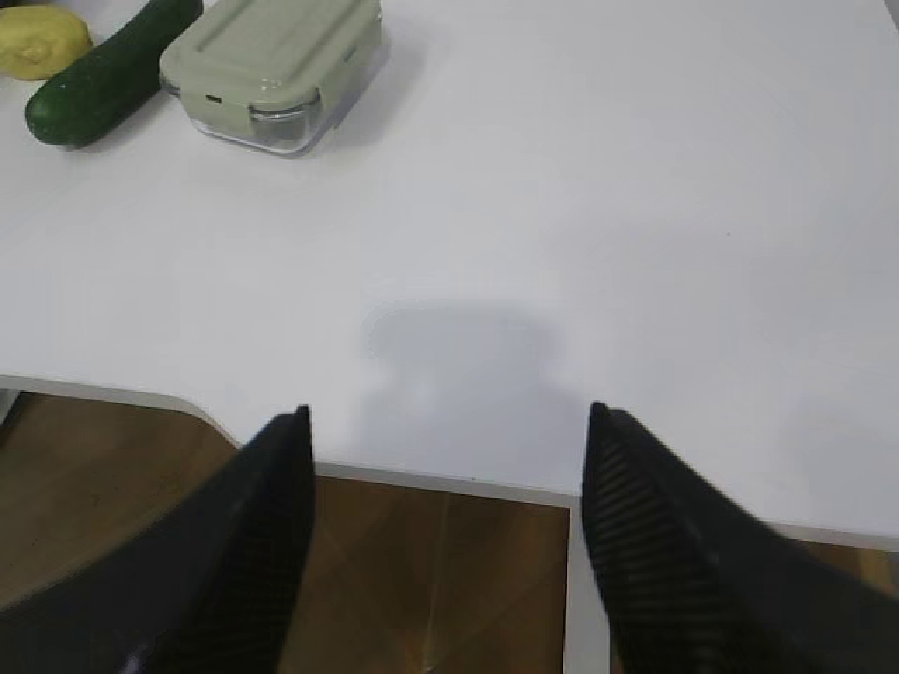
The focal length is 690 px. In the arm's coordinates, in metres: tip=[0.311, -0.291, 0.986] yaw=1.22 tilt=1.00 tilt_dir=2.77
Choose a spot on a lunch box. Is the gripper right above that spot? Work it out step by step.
Lunch box: pixel (274, 62)
Where the gripper would land: (418, 629)
Error right in the image ≈ -0.088 m
Error up in the image ≈ 0.295 m
Image right, in the arm's axes = (cos(yaw), sin(yaw)) = (cos(1.22), sin(1.22)) = (0.344, 0.939)
Image up, in the arm's axes = (-sin(yaw), cos(yaw)) = (-0.939, 0.344)
Move = error right · image right + error up · image up = -0.088 · (0.344, 0.939) + 0.295 · (-0.939, 0.344) = (-0.307, 0.019) m
Goal = tip + move = (0.311, -0.291) + (-0.307, 0.019) = (0.004, -0.272) m
Length of the move = √((-0.307)² + 0.019²) = 0.308 m
Lined up (within 0.02 m)? 0.308 ≥ 0.02, so no
